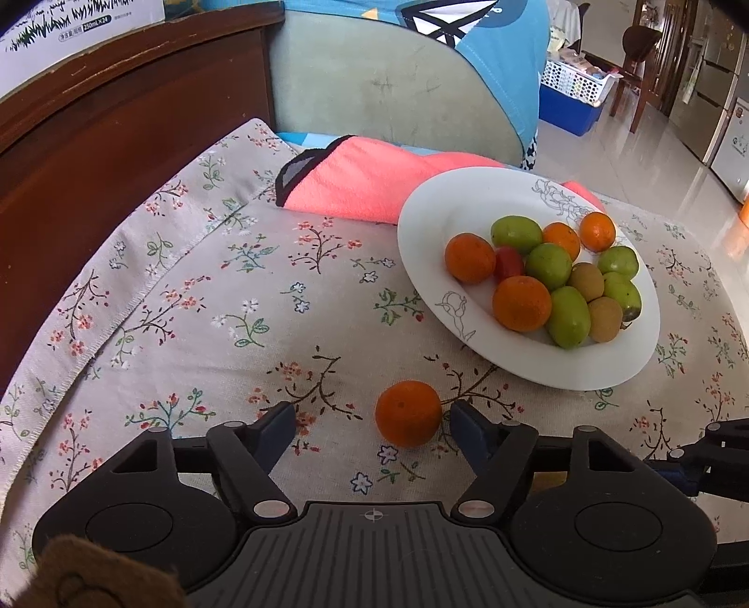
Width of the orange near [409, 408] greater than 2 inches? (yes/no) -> no
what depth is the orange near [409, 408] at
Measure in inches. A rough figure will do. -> ~6 inches
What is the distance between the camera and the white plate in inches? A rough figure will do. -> ~10 inches
